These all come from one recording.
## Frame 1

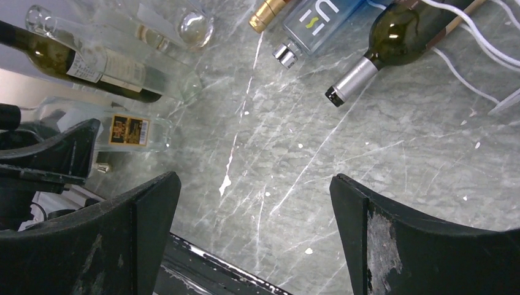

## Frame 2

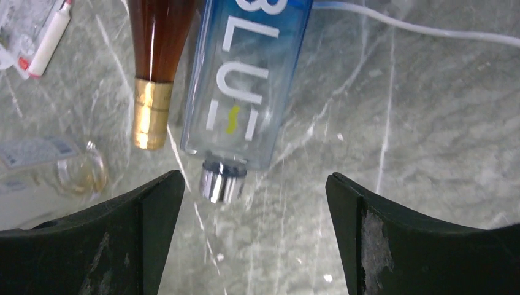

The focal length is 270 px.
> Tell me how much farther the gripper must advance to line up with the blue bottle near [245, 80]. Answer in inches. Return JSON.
{"answer_in": 1.9}
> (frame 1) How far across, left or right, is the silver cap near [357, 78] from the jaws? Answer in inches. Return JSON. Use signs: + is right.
{"right_in": 4.9}
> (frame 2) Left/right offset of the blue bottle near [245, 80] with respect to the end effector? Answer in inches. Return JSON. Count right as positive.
{"right_in": -0.2}
